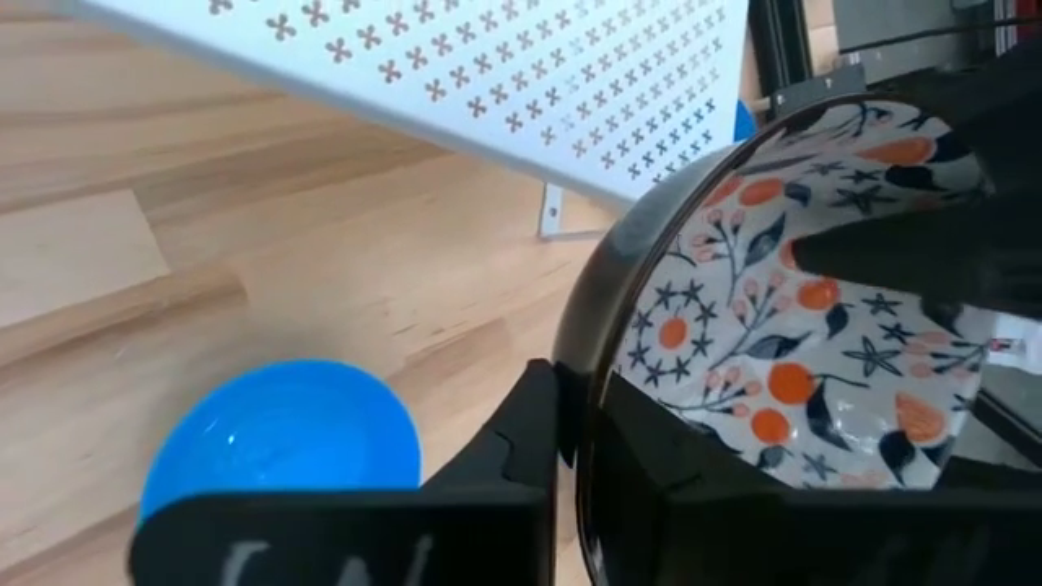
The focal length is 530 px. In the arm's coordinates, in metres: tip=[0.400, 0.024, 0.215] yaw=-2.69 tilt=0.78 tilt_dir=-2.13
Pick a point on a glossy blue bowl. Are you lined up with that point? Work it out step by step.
Glossy blue bowl: at (302, 425)
Spot straight below the gripper: (283, 346)
Error right in the picture ≈ 0.009 m
Error up in the picture ≈ -0.042 m
Picture right, in the arm's axes = (cos(yaw), sin(yaw)) = (cos(-2.69), sin(-2.69)) = (-0.900, -0.436)
Picture up, in the arm's axes = (-sin(yaw), cos(yaw)) = (0.436, -0.900)
Move = error right × picture right + error up × picture up = 0.009 × (-0.900, -0.436) + (-0.042) × (0.436, -0.900) = (-0.026, 0.034) m
New position = tip + move = (0.400, 0.024) + (-0.026, 0.034) = (0.374, 0.058) m
Length of the move = √((-0.026)² + 0.034²) = 0.043 m
Lined up (within 0.02 m)? 0.043 ≥ 0.02, so no
